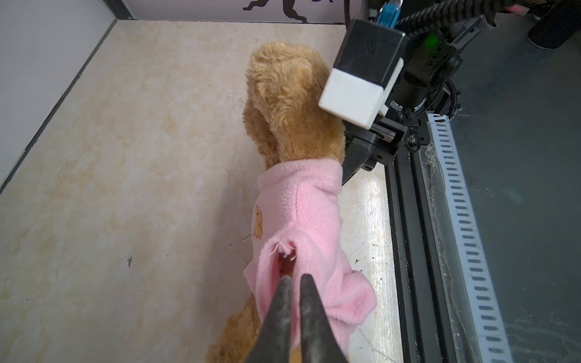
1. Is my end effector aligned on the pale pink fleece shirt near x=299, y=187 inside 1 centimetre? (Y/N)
N
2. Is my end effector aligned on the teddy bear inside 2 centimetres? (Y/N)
N
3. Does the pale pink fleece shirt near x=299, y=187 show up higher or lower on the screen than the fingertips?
higher
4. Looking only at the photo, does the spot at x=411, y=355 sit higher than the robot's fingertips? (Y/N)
N
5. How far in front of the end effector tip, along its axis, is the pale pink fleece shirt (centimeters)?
approximately 5.5 centimetres
